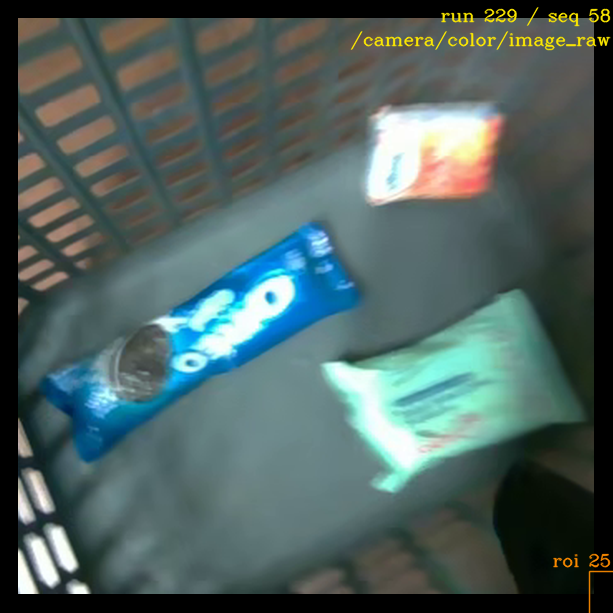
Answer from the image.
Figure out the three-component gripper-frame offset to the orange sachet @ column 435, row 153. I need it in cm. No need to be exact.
13 centimeters right, then 0 centimeters up, then 28 centimeters forward
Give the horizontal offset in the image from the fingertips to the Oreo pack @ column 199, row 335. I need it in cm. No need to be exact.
2 centimeters left
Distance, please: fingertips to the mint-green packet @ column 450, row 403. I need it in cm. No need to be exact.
roughly 26 centimeters
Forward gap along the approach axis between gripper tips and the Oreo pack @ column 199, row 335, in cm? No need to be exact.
roughly 22 centimeters
